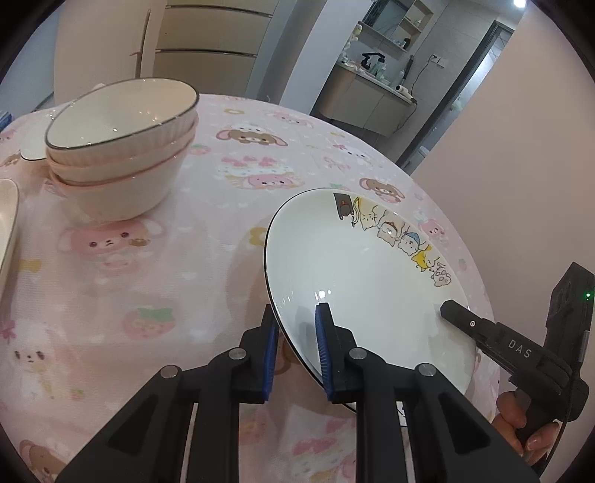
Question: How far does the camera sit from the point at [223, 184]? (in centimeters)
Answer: 20.5 cm

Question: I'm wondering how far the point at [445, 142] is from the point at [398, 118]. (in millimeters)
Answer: 1438 mm

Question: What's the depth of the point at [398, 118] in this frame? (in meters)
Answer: 1.535 m

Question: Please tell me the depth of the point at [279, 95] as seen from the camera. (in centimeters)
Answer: 116.9 cm

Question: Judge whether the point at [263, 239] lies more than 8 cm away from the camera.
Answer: Yes

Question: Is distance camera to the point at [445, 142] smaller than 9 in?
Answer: No

